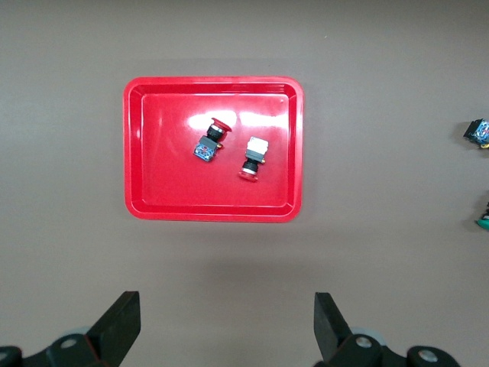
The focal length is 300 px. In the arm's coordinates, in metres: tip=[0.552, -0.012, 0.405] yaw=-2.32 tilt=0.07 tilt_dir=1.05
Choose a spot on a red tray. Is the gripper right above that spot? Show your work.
Red tray: pixel (172, 185)
Where the gripper would land: (256, 196)
Gap right in the picture ≈ -0.163 m
Gap up in the picture ≈ 0.024 m
Picture right, in the arm's axes = (cos(yaw), sin(yaw)) = (cos(-2.32), sin(-2.32)) = (-0.681, -0.732)
Picture up, in the arm's axes = (-sin(yaw), cos(yaw)) = (0.732, -0.681)
Move = gap right × picture right + gap up × picture up = -0.163 × (-0.681, -0.732) + 0.024 × (0.732, -0.681) = (0.129, 0.103) m
Goal = tip + move = (0.552, -0.012) + (0.129, 0.103) = (0.681, 0.091) m
Distance to move = √(0.129² + 0.103²) = 0.165 m
Lined up (within 0.02 m)? 0.165 ≥ 0.02, so no
